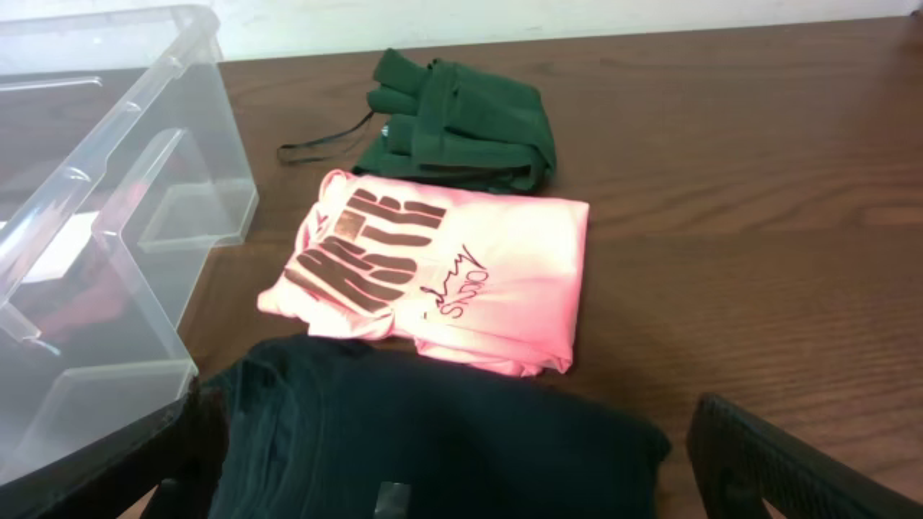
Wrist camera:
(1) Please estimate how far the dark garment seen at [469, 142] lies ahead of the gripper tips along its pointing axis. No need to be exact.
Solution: Roughly 24 centimeters.
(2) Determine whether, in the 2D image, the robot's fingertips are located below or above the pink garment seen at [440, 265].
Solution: In the 2D image, the robot's fingertips are below the pink garment seen at [440, 265].
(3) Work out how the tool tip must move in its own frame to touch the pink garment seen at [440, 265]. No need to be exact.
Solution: In the end effector's own frame, reaching the pink garment seen at [440, 265] takes a move of 1 centimeter to the left, 4 centimeters down and 17 centimeters forward.
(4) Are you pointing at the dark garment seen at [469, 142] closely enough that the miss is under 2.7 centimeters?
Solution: yes
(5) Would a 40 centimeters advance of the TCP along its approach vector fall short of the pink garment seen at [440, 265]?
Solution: no
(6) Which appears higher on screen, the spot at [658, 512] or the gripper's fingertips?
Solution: In the image, the gripper's fingertips appear higher than the spot at [658, 512].
